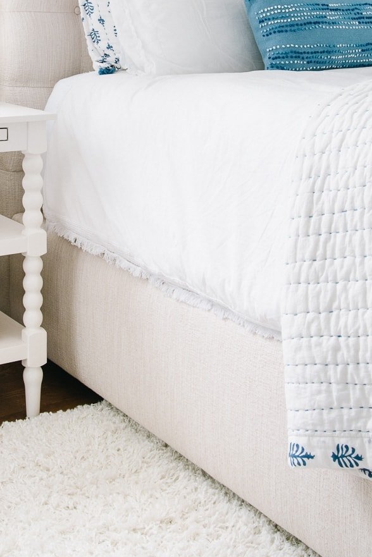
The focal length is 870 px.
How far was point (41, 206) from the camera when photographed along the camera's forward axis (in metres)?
2.03

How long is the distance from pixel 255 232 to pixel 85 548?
62 cm

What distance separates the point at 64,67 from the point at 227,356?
1137mm

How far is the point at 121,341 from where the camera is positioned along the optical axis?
1.99 m

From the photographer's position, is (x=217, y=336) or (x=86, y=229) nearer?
(x=217, y=336)

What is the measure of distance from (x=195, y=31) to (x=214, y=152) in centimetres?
59

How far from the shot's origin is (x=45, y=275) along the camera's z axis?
2.29 metres

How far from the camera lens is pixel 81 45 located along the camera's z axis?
242 centimetres

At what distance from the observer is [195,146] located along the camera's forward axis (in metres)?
1.67

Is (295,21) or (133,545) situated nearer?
(133,545)

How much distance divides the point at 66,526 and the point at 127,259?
583 millimetres

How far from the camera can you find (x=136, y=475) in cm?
182

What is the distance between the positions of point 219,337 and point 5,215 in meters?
1.01

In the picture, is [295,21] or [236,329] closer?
[236,329]

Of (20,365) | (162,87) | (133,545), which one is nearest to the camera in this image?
(133,545)

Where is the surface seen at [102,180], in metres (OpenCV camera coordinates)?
(-0.19, -0.22, 1.98)

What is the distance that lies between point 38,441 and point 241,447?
535 mm

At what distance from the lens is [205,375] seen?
5.60ft

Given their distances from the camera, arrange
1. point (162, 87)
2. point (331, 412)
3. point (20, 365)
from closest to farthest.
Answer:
point (331, 412) < point (162, 87) < point (20, 365)

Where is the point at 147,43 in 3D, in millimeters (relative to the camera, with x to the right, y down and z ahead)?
(-92, -569, 2071)

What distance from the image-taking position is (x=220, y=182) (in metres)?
1.60

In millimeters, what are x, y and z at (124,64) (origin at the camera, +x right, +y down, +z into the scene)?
(-160, -554, 2218)

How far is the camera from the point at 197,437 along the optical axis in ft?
5.76
